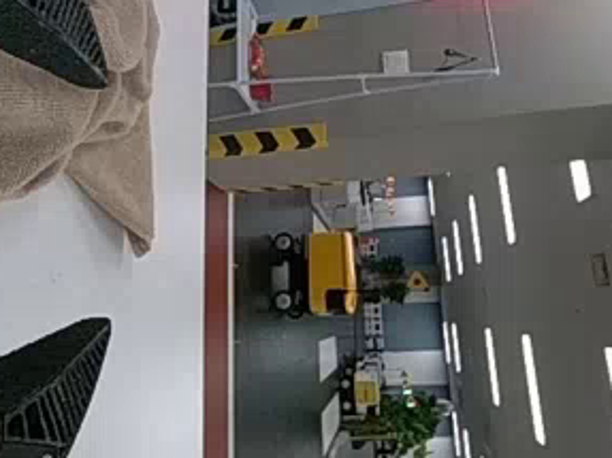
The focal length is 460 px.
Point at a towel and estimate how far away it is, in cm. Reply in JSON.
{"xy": [11, 126], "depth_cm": 28.6}
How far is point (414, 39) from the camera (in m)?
2.278
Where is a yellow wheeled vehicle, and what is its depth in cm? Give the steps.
Pixel: (314, 280)
Edge pixels: (314, 233), (314, 314)
Size in pixels = 314 - 233 = 81 px
Physical size ~ 72.8 cm
Distance = focal length * physical size / size in pixels = 460 * 72.8 / 81 = 413.4 cm
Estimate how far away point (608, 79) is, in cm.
203.6
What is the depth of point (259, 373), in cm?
364.4
